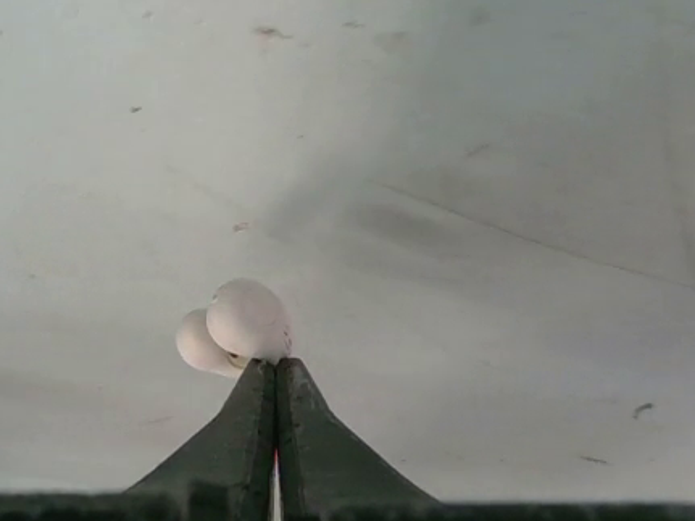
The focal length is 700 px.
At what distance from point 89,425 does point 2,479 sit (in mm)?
82

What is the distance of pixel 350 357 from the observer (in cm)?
24.1

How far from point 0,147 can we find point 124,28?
0.047m

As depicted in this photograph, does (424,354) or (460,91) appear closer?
(460,91)

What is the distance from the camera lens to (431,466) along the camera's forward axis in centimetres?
31.6

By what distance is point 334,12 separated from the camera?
0.140 metres

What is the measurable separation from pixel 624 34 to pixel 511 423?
0.581ft

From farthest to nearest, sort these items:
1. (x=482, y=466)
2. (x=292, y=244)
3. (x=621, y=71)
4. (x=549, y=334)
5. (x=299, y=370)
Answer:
(x=482, y=466)
(x=549, y=334)
(x=292, y=244)
(x=621, y=71)
(x=299, y=370)

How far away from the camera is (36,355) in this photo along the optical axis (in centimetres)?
23.0

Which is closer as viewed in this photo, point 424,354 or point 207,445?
point 207,445

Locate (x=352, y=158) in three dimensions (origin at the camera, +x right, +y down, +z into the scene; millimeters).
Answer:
(1, -24, 170)

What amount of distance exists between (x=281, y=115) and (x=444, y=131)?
38 millimetres

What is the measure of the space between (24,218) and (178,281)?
0.047 metres

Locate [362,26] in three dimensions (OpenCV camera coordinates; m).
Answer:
(0.003, -0.047, 0.143)

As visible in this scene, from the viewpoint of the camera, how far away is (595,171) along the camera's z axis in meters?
0.179

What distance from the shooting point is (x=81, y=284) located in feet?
0.662

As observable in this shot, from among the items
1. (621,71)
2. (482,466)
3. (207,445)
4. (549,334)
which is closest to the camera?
(207,445)

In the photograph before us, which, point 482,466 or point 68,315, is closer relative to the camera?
point 68,315

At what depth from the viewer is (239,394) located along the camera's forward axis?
4.46 inches

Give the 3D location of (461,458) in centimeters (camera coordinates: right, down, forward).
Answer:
(5.0, 8.8, 31.1)

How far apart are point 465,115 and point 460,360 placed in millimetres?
108

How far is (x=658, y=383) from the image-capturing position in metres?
0.266

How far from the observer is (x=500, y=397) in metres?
0.268
